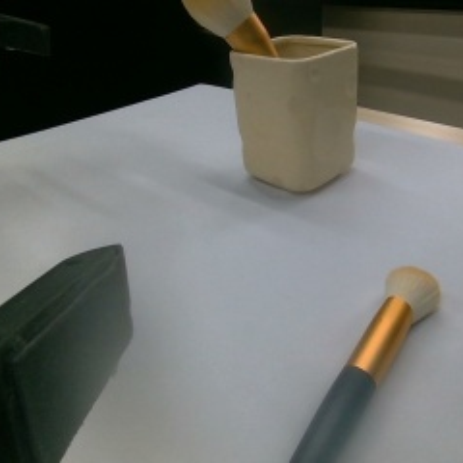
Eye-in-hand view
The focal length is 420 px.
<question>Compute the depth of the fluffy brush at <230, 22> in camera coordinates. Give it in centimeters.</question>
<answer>30.5 centimeters</answer>
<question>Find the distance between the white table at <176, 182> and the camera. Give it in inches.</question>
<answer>15.0 inches</answer>
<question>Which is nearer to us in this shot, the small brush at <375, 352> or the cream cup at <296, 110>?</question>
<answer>The small brush</answer>
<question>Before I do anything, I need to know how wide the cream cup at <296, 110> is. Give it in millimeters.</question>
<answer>97 millimeters</answer>
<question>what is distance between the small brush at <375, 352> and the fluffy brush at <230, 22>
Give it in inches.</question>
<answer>9.9 inches</answer>
